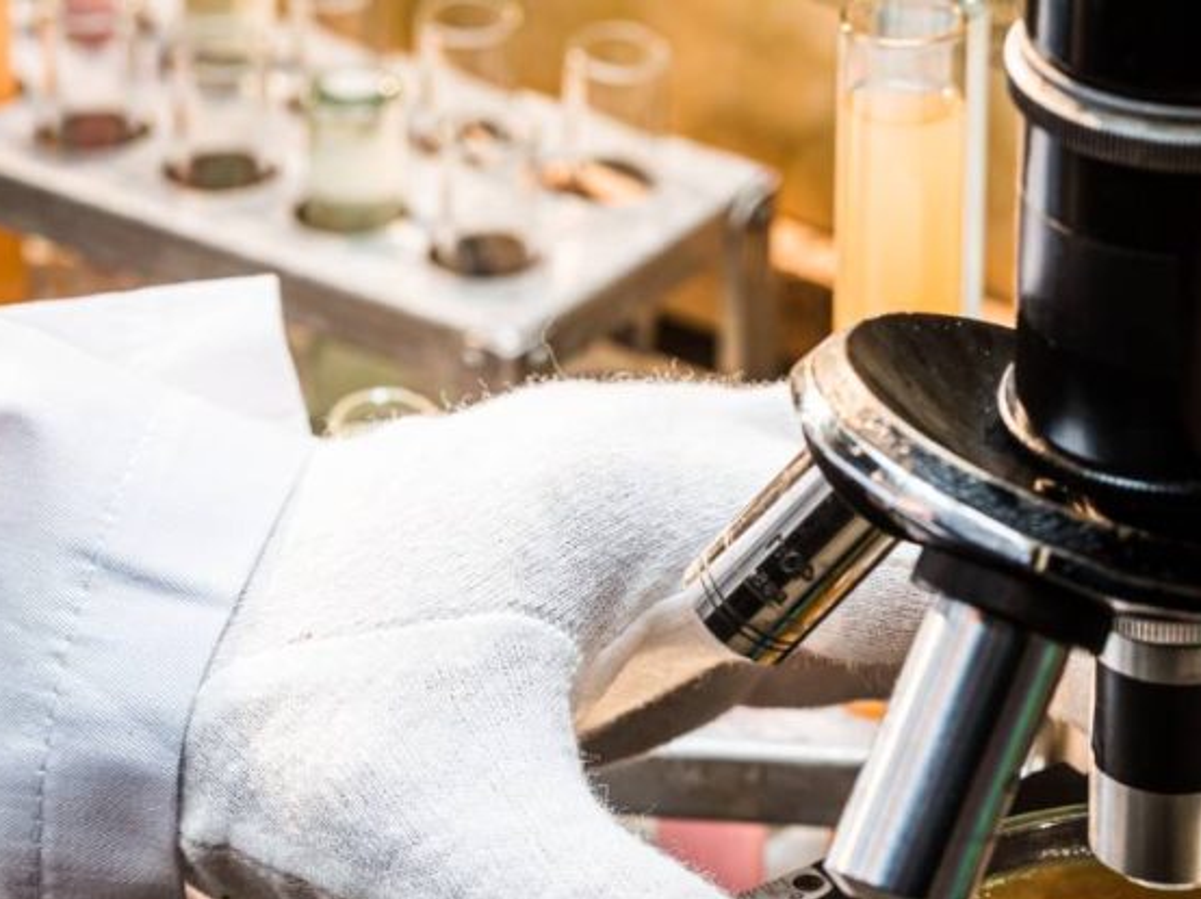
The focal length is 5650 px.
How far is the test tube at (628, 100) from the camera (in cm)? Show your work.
Edges: (615, 19), (610, 206)
Physical size ≈ 4.0 cm
Size in pixels = √((615 - 610)² + (206 - 19)²) = 187 px
Depth = focal length · physical size / size in pixels = 5650 · 4.0 / 187 = 120.9 cm
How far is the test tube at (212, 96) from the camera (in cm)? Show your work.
Edges: (219, 0), (219, 192)
Physical size ≈ 4.0 cm
Size in pixels = 192 - 0 = 192 px
Depth = focal length · physical size / size in pixels = 5650 · 4.0 / 192 = 117.7 cm
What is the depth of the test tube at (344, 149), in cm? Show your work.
Edges: (351, 66), (351, 234)
Physical size ≈ 3.4 cm
Size in pixels = 234 - 66 = 168 px
Depth = focal length · physical size / size in pixels = 5650 · 3.4 / 168 = 114.3 cm
